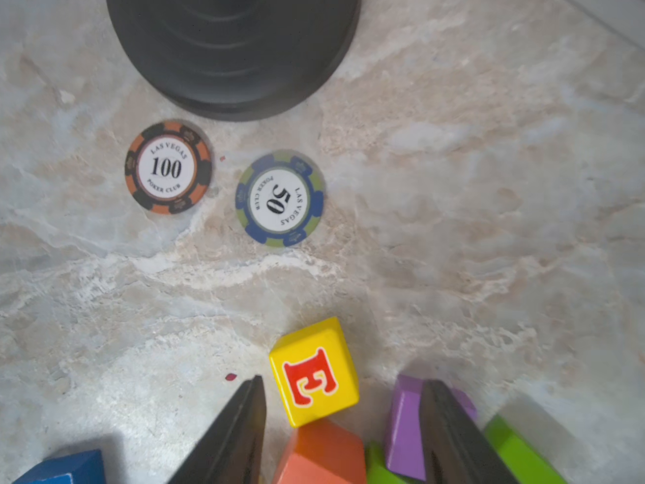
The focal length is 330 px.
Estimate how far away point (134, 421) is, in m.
0.15
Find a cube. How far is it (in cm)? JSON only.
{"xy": [402, 438], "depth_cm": 13.1}
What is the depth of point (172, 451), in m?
0.15
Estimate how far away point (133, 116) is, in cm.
16.4
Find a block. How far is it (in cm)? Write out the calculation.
Location: (310, 357)
Endpoints: (278, 385), (351, 360)
Size in pixels = √((351 - 278)² + (385 - 360)²) = 77 px
True size ≈ 3.0 cm
Distance = focal length × true size / size in pixels = 330 × 3.0 / 77 = 12.9 cm
